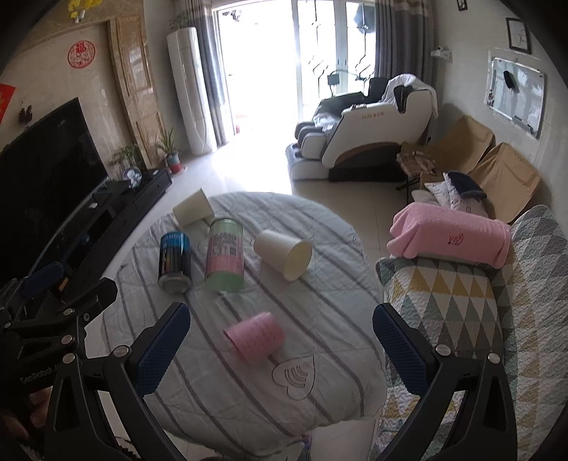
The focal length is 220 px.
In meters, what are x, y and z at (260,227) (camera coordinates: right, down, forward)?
(-0.044, -0.035, 0.479)

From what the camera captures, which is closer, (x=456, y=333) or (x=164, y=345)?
(x=164, y=345)

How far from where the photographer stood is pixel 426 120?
1.391 metres

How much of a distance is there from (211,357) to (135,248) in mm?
353

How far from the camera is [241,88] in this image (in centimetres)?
262.5

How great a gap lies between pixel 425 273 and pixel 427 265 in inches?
1.81

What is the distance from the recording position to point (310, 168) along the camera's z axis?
181.3 cm

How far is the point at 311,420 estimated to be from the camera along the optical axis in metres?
0.226

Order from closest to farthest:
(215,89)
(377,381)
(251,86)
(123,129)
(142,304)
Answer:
(377,381), (142,304), (123,129), (215,89), (251,86)

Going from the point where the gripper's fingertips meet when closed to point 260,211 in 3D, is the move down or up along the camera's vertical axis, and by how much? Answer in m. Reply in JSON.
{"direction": "up", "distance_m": 0.113}

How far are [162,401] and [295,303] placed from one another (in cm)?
27.9

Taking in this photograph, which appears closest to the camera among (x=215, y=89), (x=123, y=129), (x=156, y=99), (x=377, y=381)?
(x=377, y=381)

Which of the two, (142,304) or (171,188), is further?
(171,188)

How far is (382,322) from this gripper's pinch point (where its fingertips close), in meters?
0.060

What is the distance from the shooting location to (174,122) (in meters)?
2.241

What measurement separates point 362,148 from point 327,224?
142.9cm

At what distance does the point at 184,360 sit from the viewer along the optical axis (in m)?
0.287

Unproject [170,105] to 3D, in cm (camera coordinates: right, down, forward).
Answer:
(-136.0, -171.4, 208.4)

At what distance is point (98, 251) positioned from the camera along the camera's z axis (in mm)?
1244

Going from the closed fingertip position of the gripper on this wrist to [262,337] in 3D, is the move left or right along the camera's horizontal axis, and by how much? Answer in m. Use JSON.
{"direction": "left", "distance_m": 0.023}

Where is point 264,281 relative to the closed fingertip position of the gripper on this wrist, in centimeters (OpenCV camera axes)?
(-2.9, 3.2, 25.8)

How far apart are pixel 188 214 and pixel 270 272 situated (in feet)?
0.803

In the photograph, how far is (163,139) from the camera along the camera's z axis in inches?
81.08

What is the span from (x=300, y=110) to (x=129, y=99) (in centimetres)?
202.5

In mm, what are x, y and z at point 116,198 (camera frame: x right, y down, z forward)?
(-1388, -382, 1454)

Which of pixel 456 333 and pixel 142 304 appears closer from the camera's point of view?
pixel 142 304

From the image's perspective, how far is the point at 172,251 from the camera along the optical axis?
1.214ft
